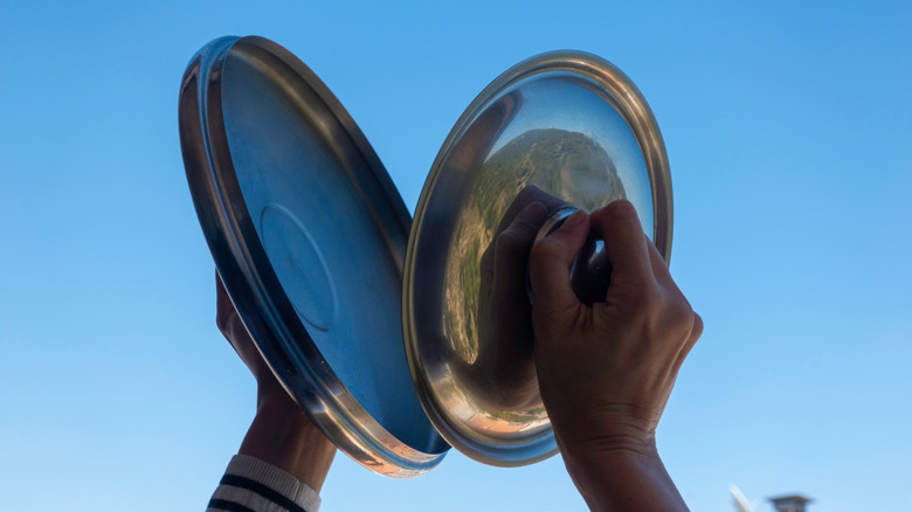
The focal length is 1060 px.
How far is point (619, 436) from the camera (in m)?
0.450
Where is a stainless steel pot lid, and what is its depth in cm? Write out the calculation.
Position in the image: (306, 244)
Opposite edges: (226, 37), (401, 476)
Apparent size = sqrt((401 - 226)^2 + (476 - 37)^2) = 473 px
True size ≈ 25.5 cm
Distance = focal length * true size / apparent size = 1060 * 25.5 / 473 = 57.1 cm
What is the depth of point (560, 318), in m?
0.462
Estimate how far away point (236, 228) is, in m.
0.496
